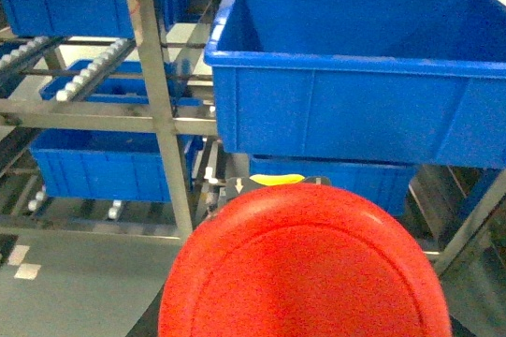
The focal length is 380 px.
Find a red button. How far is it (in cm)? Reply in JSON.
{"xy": [307, 275], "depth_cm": 7.0}
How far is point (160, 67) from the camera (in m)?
0.604
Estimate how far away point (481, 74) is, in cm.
44.6
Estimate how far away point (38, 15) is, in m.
1.000
